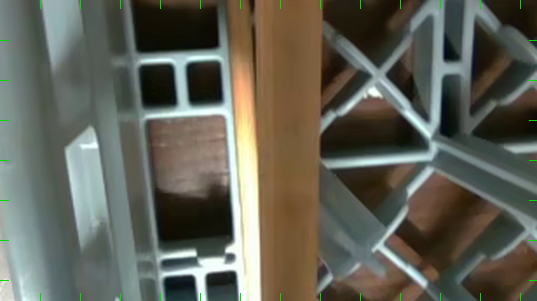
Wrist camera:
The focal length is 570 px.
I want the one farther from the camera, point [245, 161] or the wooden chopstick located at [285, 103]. point [245, 161]
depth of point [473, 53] 0.182 m
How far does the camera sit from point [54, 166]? 0.089 m
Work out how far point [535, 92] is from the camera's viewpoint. 0.192 m
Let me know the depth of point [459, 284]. 0.189 m
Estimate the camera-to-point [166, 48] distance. 0.178 m
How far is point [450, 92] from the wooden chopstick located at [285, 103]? 0.118 m
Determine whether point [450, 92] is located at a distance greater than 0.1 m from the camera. yes
